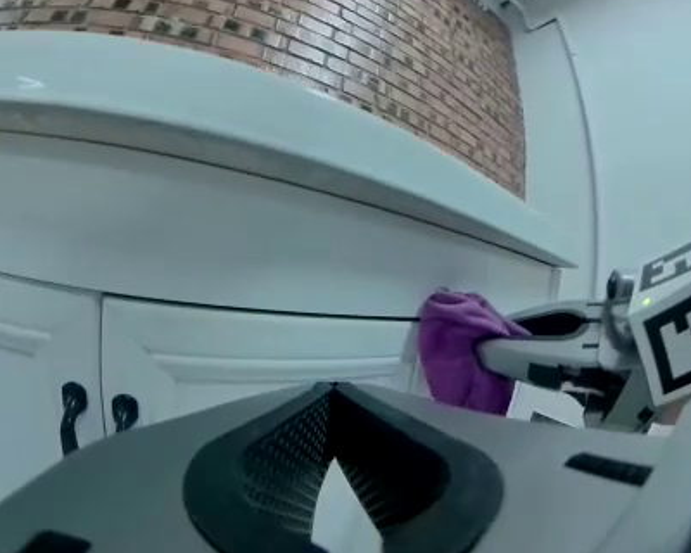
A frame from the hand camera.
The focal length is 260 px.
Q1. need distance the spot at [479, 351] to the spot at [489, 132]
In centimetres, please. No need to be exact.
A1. Around 124 cm.

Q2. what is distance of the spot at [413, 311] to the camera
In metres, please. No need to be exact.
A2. 0.24 m.

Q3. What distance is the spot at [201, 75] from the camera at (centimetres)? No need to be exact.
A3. It's roughly 10 cm from the lens.

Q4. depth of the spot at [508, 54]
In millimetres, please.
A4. About 1157 mm from the camera.

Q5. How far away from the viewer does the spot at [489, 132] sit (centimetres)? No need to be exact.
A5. 104 cm from the camera.

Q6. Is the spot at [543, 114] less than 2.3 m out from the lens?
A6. Yes.

